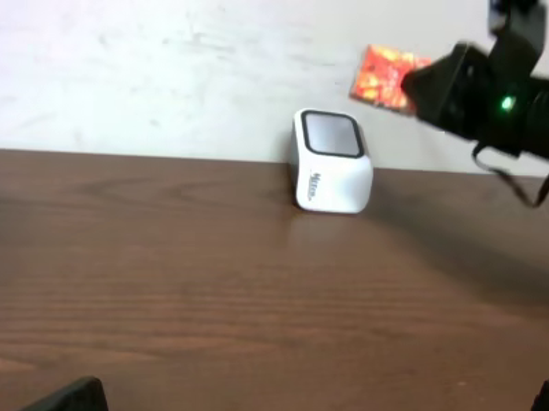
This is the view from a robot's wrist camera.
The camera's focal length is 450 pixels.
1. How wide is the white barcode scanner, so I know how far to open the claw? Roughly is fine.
Just about 91 mm.
